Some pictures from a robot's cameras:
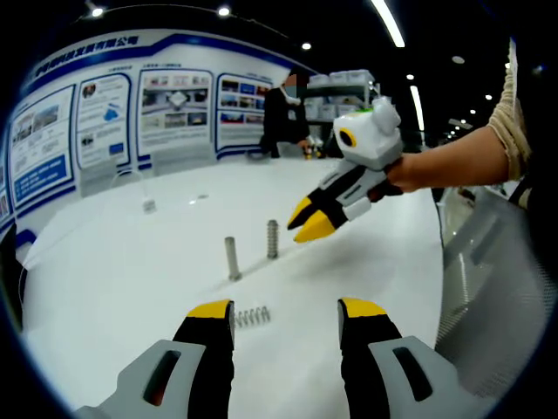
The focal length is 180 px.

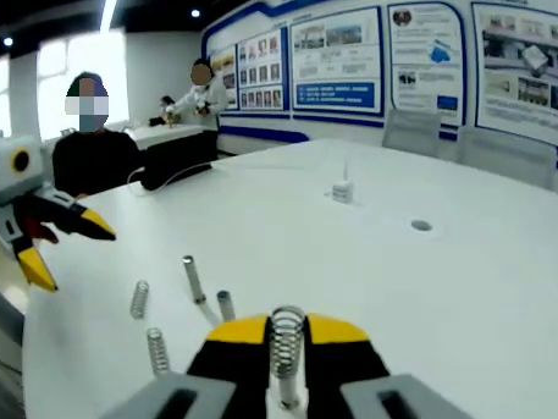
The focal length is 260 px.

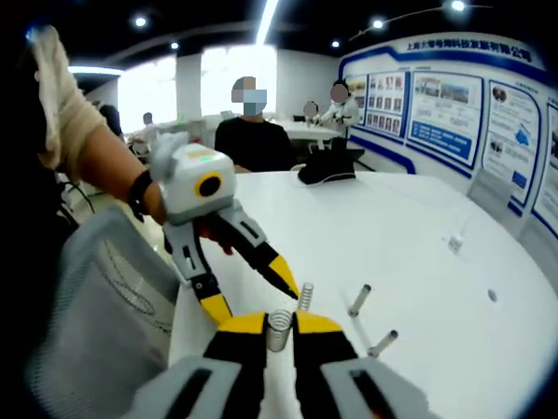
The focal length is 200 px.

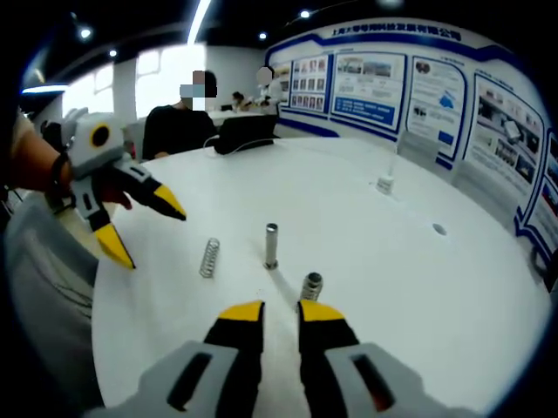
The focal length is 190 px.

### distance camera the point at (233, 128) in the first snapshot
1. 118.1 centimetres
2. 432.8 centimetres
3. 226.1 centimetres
3

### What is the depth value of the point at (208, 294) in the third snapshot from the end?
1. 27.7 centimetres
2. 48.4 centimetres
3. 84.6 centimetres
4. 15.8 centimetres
1

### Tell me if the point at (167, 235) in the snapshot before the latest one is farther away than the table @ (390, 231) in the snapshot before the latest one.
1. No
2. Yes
1

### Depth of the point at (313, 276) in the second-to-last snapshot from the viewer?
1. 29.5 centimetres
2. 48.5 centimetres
1

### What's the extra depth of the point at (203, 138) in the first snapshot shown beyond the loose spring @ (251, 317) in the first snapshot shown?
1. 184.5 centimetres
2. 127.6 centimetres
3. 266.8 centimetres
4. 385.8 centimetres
1

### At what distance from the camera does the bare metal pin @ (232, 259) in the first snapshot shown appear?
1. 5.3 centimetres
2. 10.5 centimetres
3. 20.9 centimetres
3

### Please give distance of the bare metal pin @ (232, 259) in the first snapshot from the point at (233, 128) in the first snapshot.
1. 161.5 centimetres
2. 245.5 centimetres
2

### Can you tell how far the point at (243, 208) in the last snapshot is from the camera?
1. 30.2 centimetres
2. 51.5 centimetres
1

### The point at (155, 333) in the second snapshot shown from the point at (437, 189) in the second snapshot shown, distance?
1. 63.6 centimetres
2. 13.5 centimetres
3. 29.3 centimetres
1

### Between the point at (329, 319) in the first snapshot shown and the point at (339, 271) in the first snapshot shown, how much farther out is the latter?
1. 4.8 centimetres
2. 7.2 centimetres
2

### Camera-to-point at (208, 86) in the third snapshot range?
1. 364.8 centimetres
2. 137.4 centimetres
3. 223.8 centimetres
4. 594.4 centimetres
1

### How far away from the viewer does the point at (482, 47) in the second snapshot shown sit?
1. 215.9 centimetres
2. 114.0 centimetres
2

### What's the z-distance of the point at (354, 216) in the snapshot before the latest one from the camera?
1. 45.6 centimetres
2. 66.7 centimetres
1

